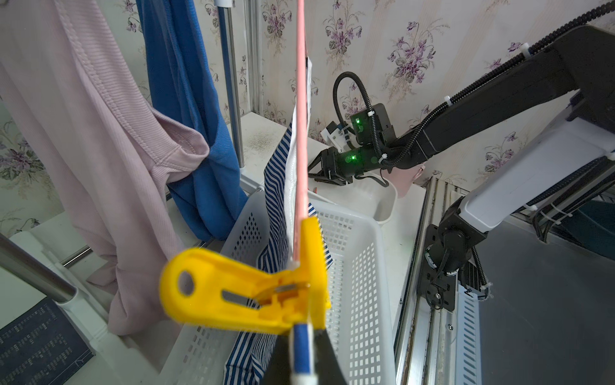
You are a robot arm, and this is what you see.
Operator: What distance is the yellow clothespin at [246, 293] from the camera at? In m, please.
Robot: That's 0.073 metres.
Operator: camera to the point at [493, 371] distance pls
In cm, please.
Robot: That's 36.7 centimetres.
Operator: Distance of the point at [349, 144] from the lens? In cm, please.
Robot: About 51.7 centimetres.
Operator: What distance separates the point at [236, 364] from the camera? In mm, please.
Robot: The camera is 309 millimetres from the point at [236, 364].
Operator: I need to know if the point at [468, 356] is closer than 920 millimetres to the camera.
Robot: yes
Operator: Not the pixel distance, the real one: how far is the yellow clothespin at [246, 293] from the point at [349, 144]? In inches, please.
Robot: Best guess: 19.0 inches.
